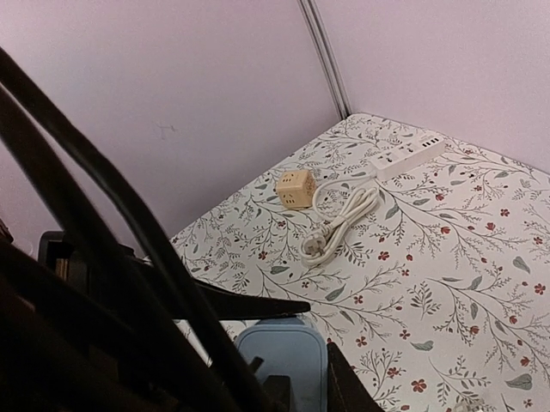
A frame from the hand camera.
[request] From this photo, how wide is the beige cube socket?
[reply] 0.074 m
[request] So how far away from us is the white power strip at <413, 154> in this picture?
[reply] 0.506 m
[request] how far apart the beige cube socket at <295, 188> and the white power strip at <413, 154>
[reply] 0.236 m
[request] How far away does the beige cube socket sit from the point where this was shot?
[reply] 0.528 m
